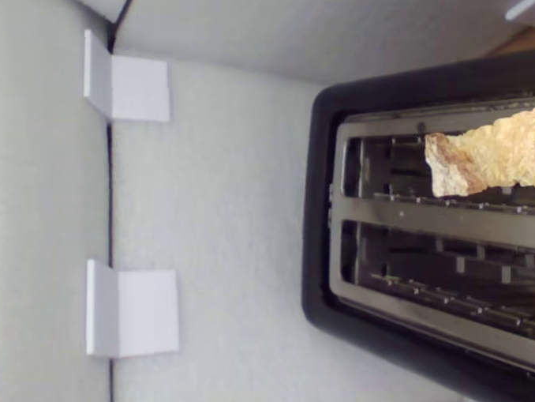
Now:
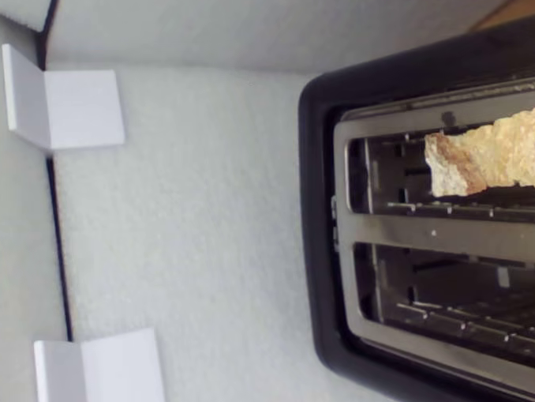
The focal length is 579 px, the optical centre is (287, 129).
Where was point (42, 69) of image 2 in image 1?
[110, 52]
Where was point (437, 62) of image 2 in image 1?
[420, 83]
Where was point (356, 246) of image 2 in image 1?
[344, 222]
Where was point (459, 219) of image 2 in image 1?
[423, 205]
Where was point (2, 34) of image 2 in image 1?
[85, 21]
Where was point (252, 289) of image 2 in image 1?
[257, 253]
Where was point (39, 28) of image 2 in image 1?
[113, 20]
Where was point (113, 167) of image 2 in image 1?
[156, 139]
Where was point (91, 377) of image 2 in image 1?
[123, 298]
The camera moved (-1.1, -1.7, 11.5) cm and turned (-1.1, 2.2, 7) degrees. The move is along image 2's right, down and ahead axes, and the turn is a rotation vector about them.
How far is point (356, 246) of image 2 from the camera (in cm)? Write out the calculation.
In image 1: (344, 222)
Lens distortion: small
Corrected for the turn = (344, 222) rotated by (1.1, -2.2, -7) degrees = (332, 204)
Shift in y = 204 - 246 = -42 px
Pixels from centre = 204 - 129 = 75 px
Depth = (focal length * move down - pixels from centre * move ahead) / shift = (579 * (-1.7) - 75 * 11.5) / (-42) = (-984.3 - 862.5) / (-42) = -1846.8 / (-42) = 44.0 cm
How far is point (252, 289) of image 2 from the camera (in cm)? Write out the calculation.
In image 1: (257, 253)
Lens distortion: small
Corrected for the turn = (257, 253) rotated by (1.1, -2.2, -7) degrees = (250, 246)
Shift in y = 246 - 289 = -43 px
Pixels from centre = 246 - 129 = 117 px
Depth = (focal length * move down - pixels from centre * move ahead) / shift = (579 * (-1.7) - 117 * 11.5) / (-43) = (-984.3 - 1345.5) / (-43) = -2329.8 / (-43) = 54.2 cm
